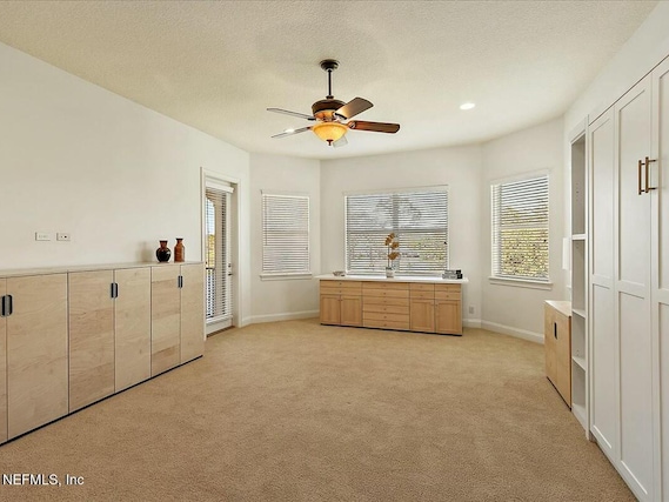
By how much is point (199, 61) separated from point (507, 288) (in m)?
4.94

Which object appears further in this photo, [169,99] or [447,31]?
[169,99]

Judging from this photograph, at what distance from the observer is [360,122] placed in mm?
3327

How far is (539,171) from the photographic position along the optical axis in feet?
16.5

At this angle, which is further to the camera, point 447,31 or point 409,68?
point 409,68

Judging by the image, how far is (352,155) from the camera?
6.69 metres

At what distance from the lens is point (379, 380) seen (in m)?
3.73

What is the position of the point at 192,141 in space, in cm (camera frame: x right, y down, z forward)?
(-194, -149, 504)

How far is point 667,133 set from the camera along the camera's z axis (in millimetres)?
1671

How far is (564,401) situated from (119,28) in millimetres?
4582

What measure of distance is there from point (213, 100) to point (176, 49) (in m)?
1.07

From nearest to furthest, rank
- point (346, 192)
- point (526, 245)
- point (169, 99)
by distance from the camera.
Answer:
point (169, 99)
point (526, 245)
point (346, 192)

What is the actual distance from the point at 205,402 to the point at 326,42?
3.12 meters

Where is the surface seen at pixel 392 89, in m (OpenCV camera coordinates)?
(0.59, -1.64, 3.81)

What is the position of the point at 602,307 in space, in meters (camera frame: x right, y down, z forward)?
(1.72, 0.36, 2.40)

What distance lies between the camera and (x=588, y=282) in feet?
8.56

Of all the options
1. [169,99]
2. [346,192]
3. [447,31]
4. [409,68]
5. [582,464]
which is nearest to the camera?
[582,464]

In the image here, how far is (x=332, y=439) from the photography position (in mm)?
2597

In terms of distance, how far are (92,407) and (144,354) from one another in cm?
66

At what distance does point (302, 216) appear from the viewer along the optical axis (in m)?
6.85

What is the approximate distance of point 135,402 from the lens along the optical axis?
3201mm

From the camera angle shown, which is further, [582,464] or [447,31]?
[447,31]

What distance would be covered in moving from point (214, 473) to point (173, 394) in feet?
4.60
